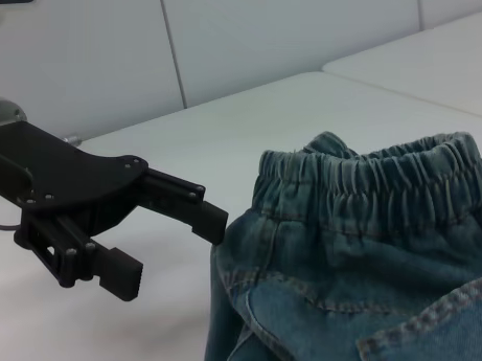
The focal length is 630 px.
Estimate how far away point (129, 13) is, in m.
0.79
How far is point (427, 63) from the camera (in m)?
0.81
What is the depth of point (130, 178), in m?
0.38
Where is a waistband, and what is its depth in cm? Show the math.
Pixel: (423, 183)
Opposite edges: (377, 151), (377, 234)
Size in pixels = 234 - 151 = 83 px
Real size: about 4.7 cm
Depth = focal length * real size / size in pixels = 630 * 4.7 / 83 = 35.7 cm
